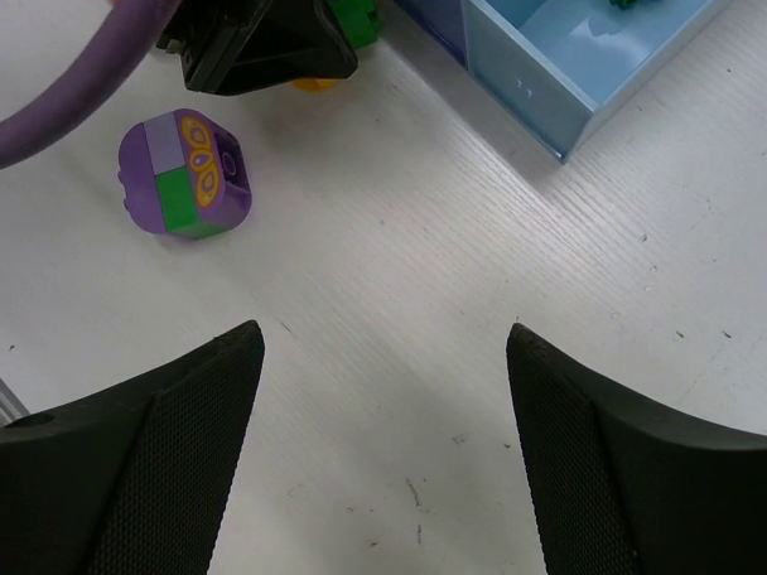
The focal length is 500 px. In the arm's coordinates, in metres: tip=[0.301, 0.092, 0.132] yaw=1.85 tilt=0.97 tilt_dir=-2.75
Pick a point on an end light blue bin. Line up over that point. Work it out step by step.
End light blue bin: pixel (539, 76)
Going straight down, the gripper lands at: (426, 327)
Gap right in the picture ≈ 0.054 m
Gap up in the picture ≈ 0.105 m
Picture right, in the arm's axes = (cos(yaw), sin(yaw)) = (cos(1.85), sin(1.85)) = (-0.276, 0.961)
Picture up, in the arm's axes = (-sin(yaw), cos(yaw)) = (-0.961, -0.276)
Move = gap right × picture right + gap up × picture up = 0.054 × (-0.276, 0.961) + 0.105 × (-0.961, -0.276) = (-0.116, 0.023) m
New position = tip + move = (0.301, 0.092) + (-0.116, 0.023) = (0.185, 0.115) m
Distance to move = √((-0.116)² + 0.023²) = 0.118 m
Already lined up (within 0.02 m)? 0.118 ≥ 0.02, so no
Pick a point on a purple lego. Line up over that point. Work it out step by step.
Purple lego: pixel (183, 172)
Going straight down, the gripper lands at: (426, 327)
Gap right in the picture ≈ -0.127 m
Gap up in the picture ≈ 0.081 m
Picture right, in the arm's axes = (cos(yaw), sin(yaw)) = (cos(1.85), sin(1.85)) = (-0.276, 0.961)
Picture up, in the arm's axes = (-sin(yaw), cos(yaw)) = (-0.961, -0.276)
Move = gap right × picture right + gap up × picture up = -0.127 × (-0.276, 0.961) + 0.081 × (-0.961, -0.276) = (-0.043, -0.144) m
New position = tip + move = (0.301, 0.092) + (-0.043, -0.144) = (0.258, -0.052) m
Distance to move = √((-0.043)² + (-0.144)²) = 0.150 m
Already lined up (within 0.02 m)? 0.150 ≥ 0.02, so no
